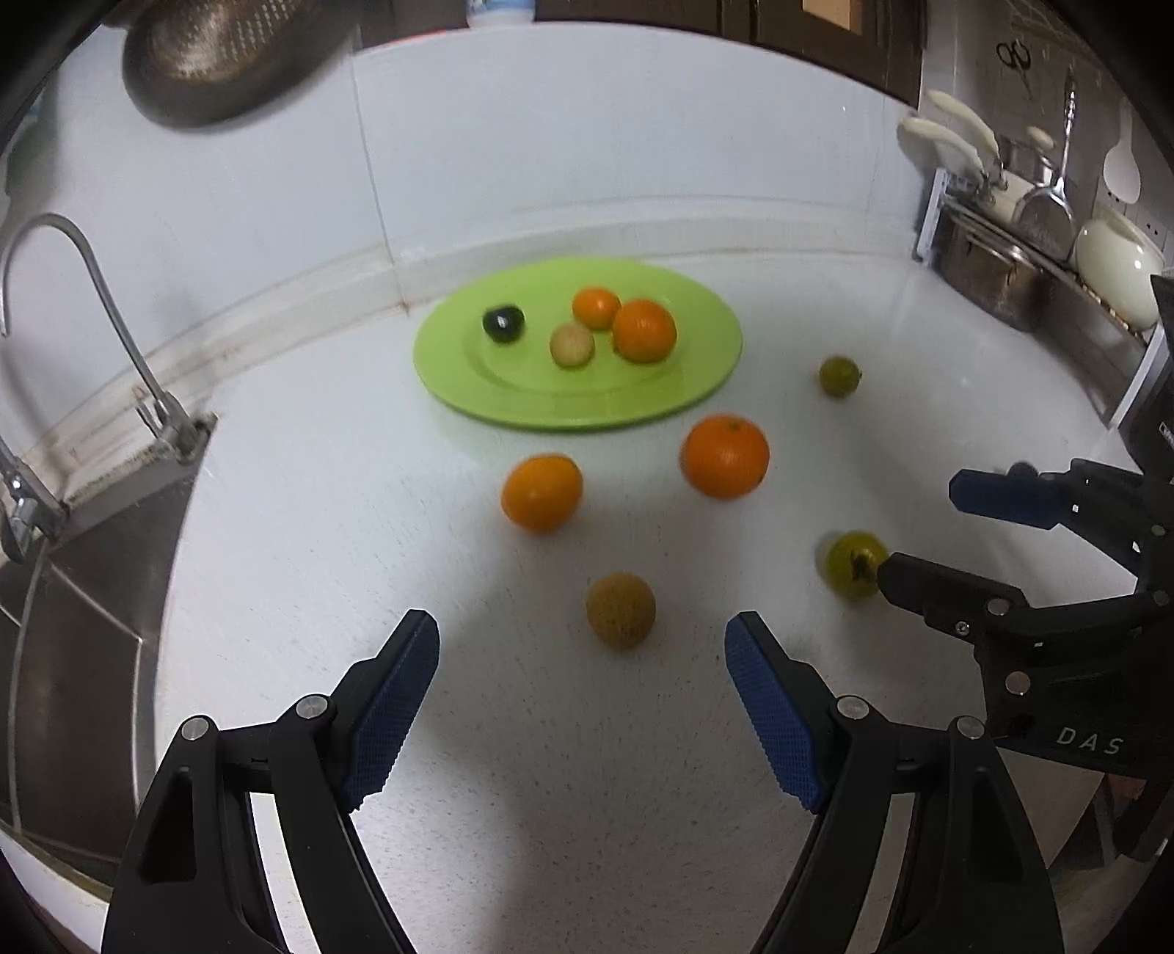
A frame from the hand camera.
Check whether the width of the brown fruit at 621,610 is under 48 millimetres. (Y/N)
Y
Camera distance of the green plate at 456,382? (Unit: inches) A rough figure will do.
Approx. 10 inches
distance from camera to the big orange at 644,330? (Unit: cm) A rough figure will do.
Approx. 25 centimetres
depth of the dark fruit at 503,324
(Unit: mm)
Approx. 280 millimetres
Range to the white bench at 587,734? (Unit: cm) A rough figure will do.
Approx. 14 centimetres
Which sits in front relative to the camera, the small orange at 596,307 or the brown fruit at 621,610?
The brown fruit
